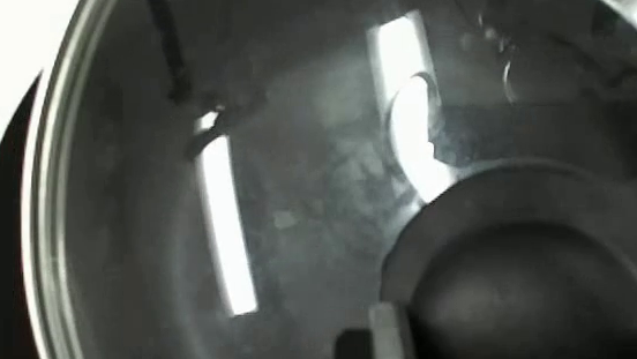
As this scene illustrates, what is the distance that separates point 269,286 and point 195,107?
0.052m

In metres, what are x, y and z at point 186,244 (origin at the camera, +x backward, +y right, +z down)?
(-0.233, -0.036, 0.018)

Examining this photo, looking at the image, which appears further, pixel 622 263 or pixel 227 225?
pixel 227 225

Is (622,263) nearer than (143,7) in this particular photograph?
Yes

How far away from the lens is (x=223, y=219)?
0.230 meters

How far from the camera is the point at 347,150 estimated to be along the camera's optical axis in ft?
0.723

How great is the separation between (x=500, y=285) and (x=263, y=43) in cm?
10.0

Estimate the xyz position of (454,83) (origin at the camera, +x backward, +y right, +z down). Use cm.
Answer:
(-21.7, 3.5, -2.4)

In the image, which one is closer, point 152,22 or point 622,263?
point 622,263

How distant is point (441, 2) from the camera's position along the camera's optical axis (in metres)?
0.217

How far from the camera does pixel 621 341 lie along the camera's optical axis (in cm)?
15.2

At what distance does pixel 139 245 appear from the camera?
238 millimetres

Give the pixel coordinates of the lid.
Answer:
[317, 240]

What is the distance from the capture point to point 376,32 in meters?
0.220

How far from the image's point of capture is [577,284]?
15.4cm

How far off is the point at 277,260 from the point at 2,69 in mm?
212

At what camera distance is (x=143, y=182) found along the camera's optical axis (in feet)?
0.775

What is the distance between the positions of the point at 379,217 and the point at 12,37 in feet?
0.751
